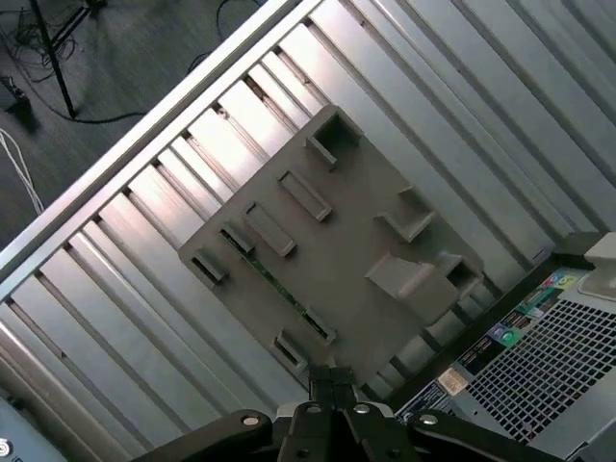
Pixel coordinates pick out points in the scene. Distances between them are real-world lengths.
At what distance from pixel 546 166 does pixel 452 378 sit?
223 millimetres

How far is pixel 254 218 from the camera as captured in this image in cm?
35.3

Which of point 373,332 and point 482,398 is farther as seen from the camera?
point 373,332

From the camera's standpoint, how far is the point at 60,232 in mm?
368

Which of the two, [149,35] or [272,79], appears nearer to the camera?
[272,79]

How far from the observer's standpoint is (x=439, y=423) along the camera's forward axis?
0.108 metres

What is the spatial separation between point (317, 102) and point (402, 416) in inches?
12.17

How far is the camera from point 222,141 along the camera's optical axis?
1.204 ft

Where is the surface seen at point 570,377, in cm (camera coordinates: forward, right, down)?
(24.6, 17.2, 9.2)

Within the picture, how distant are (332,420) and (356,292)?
0.844ft

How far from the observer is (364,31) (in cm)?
36.4

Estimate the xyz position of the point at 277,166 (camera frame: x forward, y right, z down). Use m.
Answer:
(0.361, -0.027, -0.067)

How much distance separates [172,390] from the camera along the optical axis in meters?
0.374

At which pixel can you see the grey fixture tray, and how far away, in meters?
(356,241), 0.363 meters

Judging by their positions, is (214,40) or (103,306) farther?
(214,40)

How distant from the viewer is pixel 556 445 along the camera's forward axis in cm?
21.6

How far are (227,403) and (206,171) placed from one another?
0.228m

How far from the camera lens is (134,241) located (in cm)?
37.1
